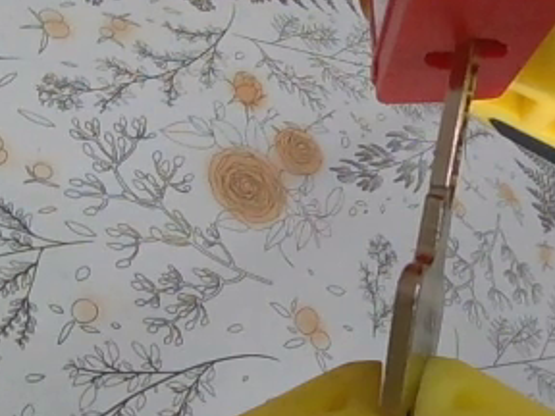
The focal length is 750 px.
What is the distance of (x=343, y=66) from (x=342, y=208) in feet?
0.326

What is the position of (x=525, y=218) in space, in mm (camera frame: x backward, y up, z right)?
(-456, -7, 155)

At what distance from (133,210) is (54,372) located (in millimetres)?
70

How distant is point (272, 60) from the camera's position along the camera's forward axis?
1.283ft

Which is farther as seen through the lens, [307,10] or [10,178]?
[307,10]

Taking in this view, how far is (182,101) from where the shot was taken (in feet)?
1.126

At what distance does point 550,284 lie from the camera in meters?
0.438

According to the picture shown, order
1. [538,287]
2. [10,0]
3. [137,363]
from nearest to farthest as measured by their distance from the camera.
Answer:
[137,363], [10,0], [538,287]

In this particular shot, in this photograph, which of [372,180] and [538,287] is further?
[538,287]

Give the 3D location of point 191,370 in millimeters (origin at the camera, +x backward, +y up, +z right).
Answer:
(-285, -58, -30)

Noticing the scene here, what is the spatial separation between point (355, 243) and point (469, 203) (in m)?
0.103

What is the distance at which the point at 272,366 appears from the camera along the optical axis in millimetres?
304

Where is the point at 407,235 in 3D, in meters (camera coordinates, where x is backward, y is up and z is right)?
(-0.386, -0.014, 0.067)

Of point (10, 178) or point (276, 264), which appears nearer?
point (10, 178)

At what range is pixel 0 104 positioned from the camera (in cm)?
29.3

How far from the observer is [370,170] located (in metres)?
0.395

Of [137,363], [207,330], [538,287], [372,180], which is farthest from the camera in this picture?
[538,287]

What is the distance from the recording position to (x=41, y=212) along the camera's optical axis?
28.2 centimetres

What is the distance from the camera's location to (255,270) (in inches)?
12.68

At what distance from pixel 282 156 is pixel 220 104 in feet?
0.125

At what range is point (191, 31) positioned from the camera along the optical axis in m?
0.368

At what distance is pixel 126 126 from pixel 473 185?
216 millimetres

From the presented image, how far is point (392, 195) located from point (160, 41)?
0.141m
